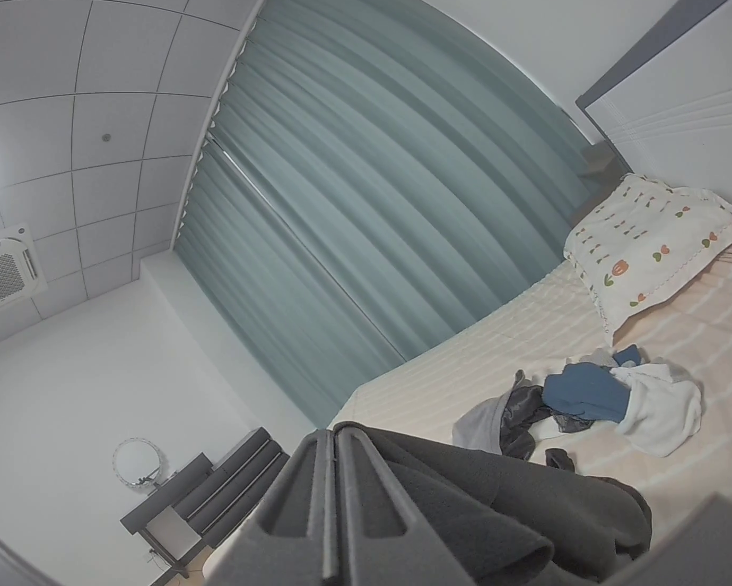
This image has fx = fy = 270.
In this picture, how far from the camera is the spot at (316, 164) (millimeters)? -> 1709 mm
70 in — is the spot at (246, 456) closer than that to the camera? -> no
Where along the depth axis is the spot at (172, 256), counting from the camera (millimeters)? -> 2858 mm
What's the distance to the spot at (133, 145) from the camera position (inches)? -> 58.8 in
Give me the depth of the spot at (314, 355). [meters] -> 2.442 m
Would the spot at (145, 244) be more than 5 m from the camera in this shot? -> no
